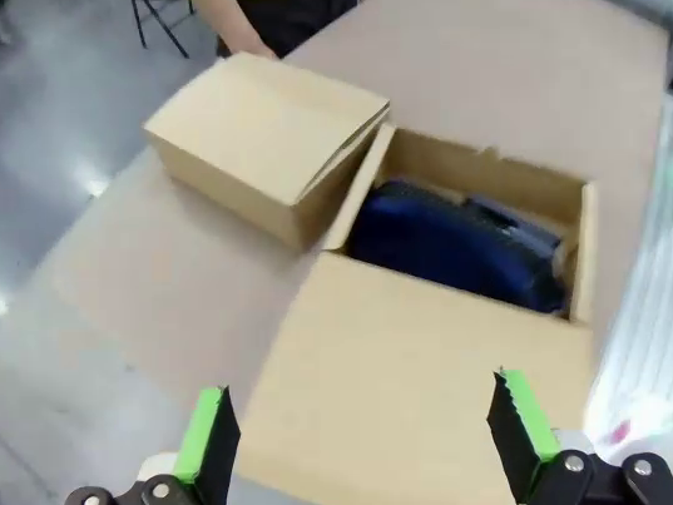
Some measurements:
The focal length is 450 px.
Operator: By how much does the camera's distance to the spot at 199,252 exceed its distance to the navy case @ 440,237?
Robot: 0.101m
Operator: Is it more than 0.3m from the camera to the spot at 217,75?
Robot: Yes
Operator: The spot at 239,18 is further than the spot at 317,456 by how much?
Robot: 0.443m
